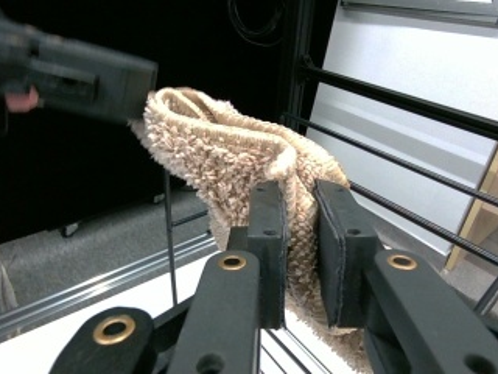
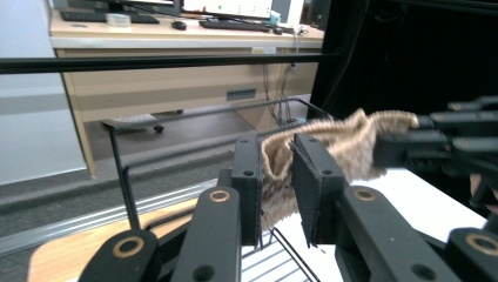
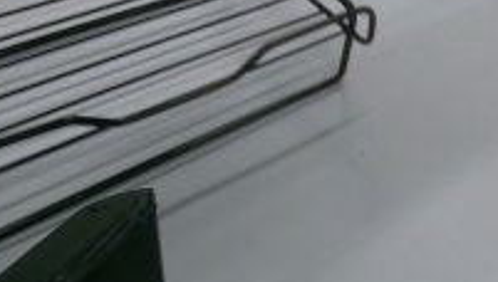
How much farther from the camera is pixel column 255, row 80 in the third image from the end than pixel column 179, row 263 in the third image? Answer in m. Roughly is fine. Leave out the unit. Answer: 1.26
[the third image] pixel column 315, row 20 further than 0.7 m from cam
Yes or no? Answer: no
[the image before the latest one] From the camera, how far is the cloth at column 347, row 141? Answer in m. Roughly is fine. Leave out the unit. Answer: 0.15
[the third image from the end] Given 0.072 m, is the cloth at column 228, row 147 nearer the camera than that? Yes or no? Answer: no
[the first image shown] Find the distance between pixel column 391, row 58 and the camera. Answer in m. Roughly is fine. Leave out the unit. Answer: 1.27
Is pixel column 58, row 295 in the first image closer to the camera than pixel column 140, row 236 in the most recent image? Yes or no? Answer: no
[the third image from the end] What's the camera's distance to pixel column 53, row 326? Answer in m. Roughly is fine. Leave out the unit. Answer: 0.40
